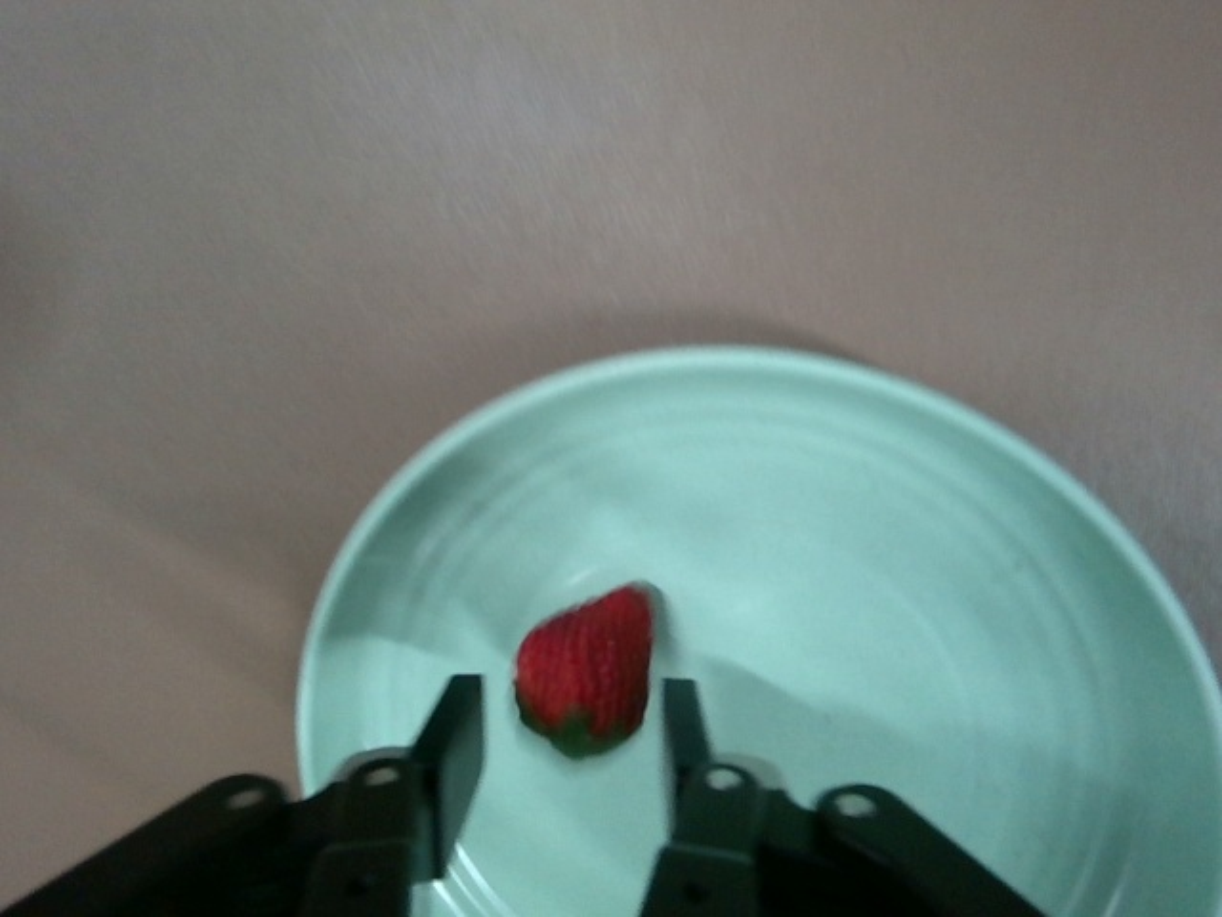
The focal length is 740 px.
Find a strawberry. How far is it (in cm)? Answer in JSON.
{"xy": [583, 660], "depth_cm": 14.0}
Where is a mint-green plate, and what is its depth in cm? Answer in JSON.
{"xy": [909, 612], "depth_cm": 16.4}
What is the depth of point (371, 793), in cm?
11.2
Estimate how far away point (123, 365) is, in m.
0.197
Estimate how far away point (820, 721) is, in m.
0.174
